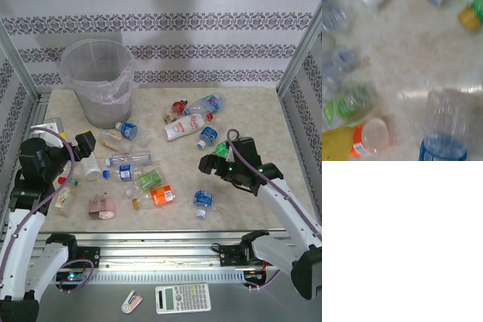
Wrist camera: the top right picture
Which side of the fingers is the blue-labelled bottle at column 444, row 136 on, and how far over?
Right: 3.8 cm
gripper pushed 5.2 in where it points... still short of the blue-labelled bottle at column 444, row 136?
No
